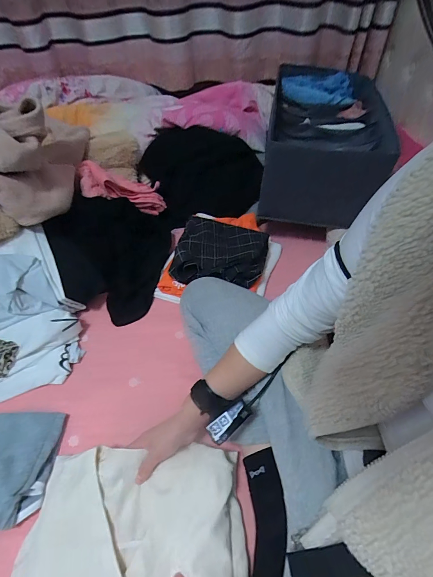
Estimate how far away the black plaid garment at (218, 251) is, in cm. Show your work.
Edges: (176, 245), (263, 270)
Actual size ≈ 21.4 cm
Size in pixels = √((263 − 176)² + (270 − 245)²) = 91 px
Focal length ≈ 310 px
Distance = focal length × actual size ÷ size in pixels = 310 × 21.4 ÷ 91 = 72.9 cm
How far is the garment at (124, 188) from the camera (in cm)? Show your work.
Edges: (78, 175), (165, 207)
Actual size ≈ 24.5 cm
Size in pixels = √((165 − 78)² + (207 − 175)²) = 93 px
Distance = focal length × actual size ÷ size in pixels = 310 × 24.5 ÷ 93 = 81.7 cm
